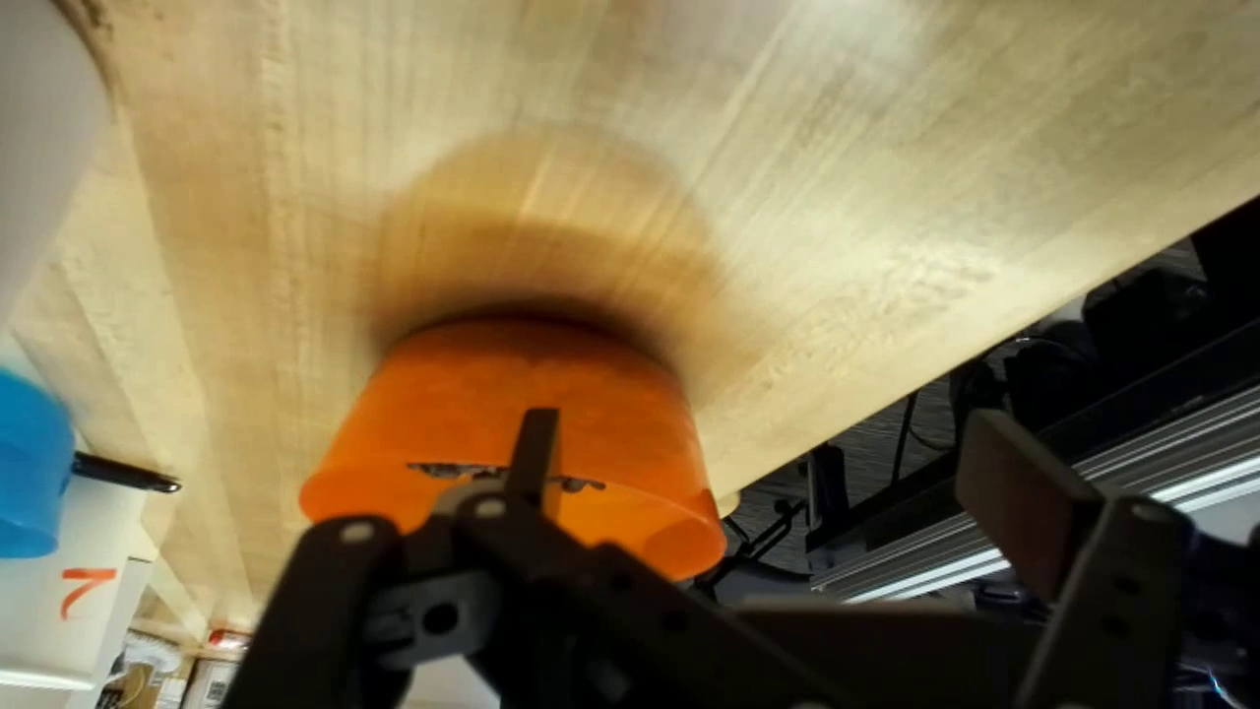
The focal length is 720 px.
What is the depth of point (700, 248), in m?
0.164
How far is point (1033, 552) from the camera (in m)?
0.132
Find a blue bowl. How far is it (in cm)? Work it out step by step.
Location: (36, 434)
Edge pixels: (37, 387), (37, 556)
Size in pixels = 556 - 387 = 169 px
Actual size ≈ 6.7 cm
Distance = focal length · actual size / size in pixels = 720 · 6.7 / 169 = 28.5 cm
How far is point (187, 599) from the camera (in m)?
0.627
